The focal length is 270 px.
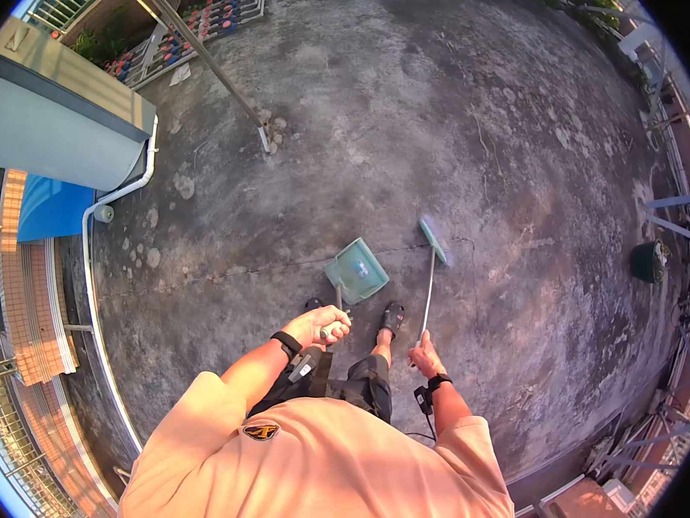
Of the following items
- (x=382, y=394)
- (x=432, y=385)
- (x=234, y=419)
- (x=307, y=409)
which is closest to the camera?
(x=234, y=419)

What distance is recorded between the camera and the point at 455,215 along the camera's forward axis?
1209mm

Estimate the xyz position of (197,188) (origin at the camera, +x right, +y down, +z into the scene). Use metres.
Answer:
(-0.801, -0.393, 1.249)

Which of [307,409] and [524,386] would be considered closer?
[307,409]

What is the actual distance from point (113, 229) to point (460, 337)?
2.21 m

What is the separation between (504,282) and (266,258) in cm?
121.4

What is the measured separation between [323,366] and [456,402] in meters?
0.33

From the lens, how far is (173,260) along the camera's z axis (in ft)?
4.14

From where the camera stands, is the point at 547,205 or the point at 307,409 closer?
the point at 307,409

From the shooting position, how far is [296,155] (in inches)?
48.43

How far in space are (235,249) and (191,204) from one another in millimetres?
380

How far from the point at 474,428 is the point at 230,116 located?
165.6cm

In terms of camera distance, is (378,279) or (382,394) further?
(378,279)

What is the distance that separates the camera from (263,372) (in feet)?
1.27

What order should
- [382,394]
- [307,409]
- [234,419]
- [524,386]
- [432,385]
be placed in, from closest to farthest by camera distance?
[234,419], [307,409], [432,385], [382,394], [524,386]

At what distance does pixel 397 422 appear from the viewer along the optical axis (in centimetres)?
121.3

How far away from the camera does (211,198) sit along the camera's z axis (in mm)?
1253

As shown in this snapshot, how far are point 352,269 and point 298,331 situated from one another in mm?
743

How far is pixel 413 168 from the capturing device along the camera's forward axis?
1213mm

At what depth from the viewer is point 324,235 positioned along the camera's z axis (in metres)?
1.25

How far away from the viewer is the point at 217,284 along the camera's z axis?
4.105ft

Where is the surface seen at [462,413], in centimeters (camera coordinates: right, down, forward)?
(22.2, 28.1, 39.3)

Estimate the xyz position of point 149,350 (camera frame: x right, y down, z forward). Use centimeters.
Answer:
(-122.2, 57.3, 125.5)
